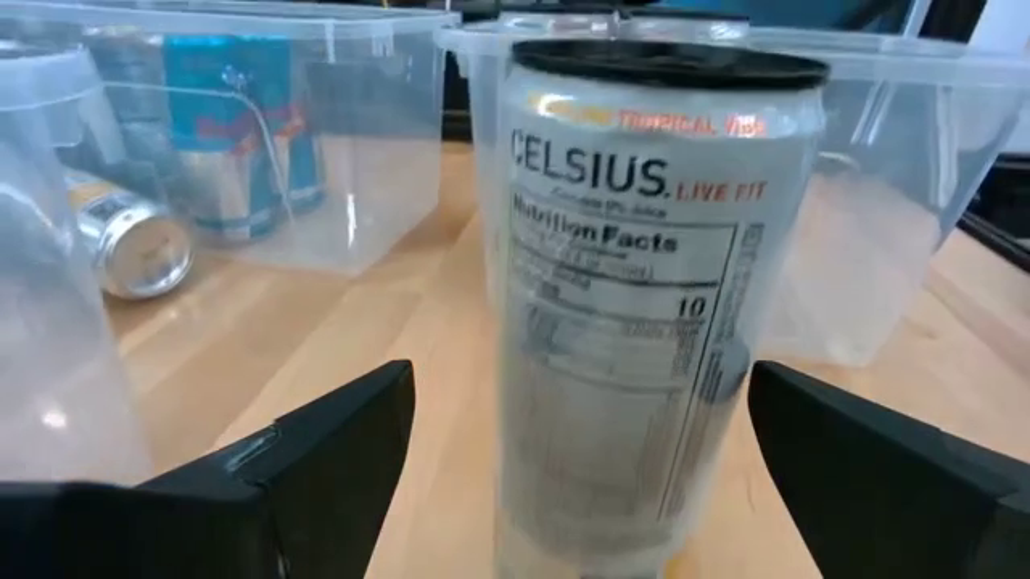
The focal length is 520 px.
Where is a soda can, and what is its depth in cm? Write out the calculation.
Pixel: (230, 200)
Opposite edges: (197, 36), (239, 241)
Span in pixels = √((239 - 197)² + (241 - 36)²) = 209 px
True span ≈ 12.9 cm
Depth = focal length × true span / span in pixels = 520 × 12.9 / 209 = 32.1 cm
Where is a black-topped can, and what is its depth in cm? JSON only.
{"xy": [660, 131], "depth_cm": 7.6}
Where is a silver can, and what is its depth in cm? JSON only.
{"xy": [137, 240], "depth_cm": 28.6}
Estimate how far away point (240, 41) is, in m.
0.263
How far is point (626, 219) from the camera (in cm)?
8.3
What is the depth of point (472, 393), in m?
0.248
